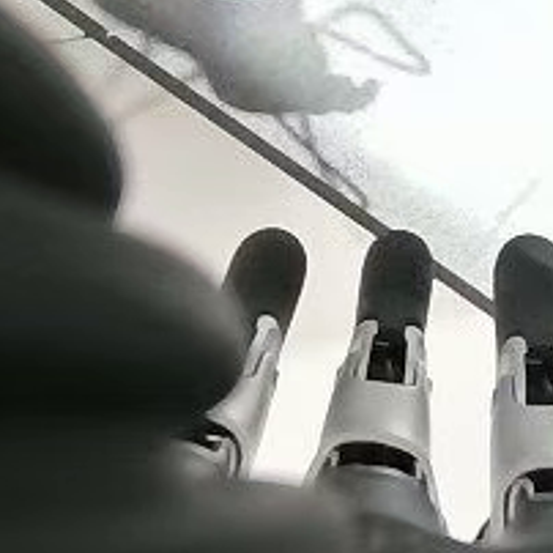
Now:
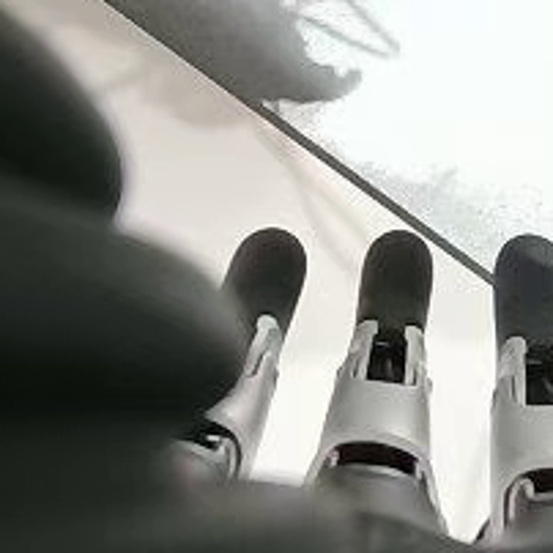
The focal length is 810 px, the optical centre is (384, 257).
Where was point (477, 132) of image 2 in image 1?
[517, 193]
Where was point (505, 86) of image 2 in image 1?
[544, 147]
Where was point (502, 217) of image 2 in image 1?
hidden
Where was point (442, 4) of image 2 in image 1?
[480, 70]
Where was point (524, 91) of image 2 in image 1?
out of view
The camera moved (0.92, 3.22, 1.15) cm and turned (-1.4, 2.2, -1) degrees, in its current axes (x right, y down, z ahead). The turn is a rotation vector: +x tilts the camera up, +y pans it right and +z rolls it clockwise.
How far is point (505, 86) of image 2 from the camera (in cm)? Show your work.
Same point in image 1: (544, 147)
Lens distortion: small
Without the rotation = (544, 147) rotated by (1.4, -2.2, 1) degrees = (514, 130)
Parallax in y = 130 - 86 = 44 px
Pixels from centre = 130 - 257 = -127 px
Depth = (focal length * move down - pixels from centre * move ahead) / parallax = (810 * 3.22 - (-127) * 1.15) / 44 = (2608.2 - (-146.05)) / 44 = 2754.25 / 44 = 62.6 cm
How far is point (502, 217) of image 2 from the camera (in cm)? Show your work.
Same point in image 1: hidden, so can't triangulate
Depth by eye: about 65.7 cm
